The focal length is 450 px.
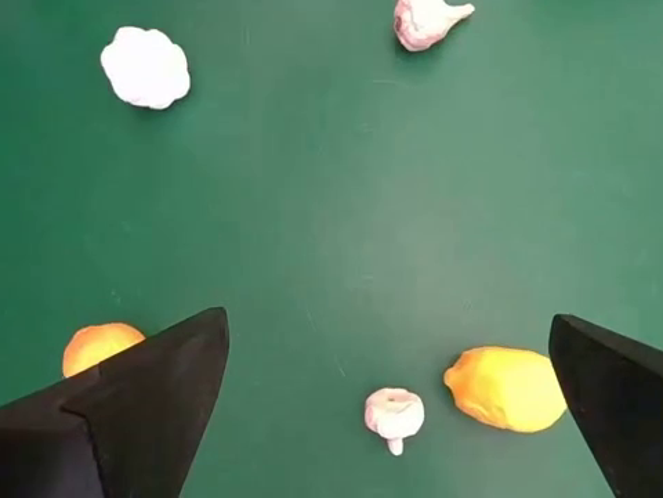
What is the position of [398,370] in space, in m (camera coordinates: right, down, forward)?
(0.045, 0.080, 0.294)

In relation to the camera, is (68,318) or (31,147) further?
(31,147)

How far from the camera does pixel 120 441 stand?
0.215ft

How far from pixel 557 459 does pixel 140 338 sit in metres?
0.274

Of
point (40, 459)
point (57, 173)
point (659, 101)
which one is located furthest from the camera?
point (57, 173)

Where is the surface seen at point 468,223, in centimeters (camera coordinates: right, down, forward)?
(9.7, -1.8, 31.2)

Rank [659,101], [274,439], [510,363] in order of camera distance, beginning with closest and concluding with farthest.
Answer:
[510,363]
[274,439]
[659,101]

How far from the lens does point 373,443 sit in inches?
11.22

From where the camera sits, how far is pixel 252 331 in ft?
1.023

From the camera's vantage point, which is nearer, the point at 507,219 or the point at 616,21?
the point at 507,219

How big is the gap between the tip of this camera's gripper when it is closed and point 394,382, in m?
0.198

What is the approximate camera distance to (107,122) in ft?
1.207

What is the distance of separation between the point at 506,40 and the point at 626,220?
0.164 m

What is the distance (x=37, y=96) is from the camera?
383 millimetres

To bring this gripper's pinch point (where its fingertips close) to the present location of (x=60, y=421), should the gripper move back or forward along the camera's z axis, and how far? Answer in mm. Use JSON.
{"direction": "back", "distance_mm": 51}

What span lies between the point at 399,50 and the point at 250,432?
0.302 m

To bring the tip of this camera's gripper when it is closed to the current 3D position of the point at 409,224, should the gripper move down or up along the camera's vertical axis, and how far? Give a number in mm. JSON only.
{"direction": "up", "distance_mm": 37}

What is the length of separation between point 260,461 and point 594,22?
0.404 m

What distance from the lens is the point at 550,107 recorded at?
1.069 ft

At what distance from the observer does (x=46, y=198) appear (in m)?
0.357

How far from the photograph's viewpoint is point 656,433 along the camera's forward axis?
7.3 centimetres

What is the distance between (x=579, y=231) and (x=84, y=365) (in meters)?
0.329

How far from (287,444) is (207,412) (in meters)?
0.216

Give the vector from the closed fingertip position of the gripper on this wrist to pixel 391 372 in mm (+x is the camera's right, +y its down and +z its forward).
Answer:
(25, 62, 186)

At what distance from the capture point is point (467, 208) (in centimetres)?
31.5

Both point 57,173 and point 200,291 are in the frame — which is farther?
point 57,173

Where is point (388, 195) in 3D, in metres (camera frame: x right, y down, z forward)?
(0.042, -0.038, 0.324)
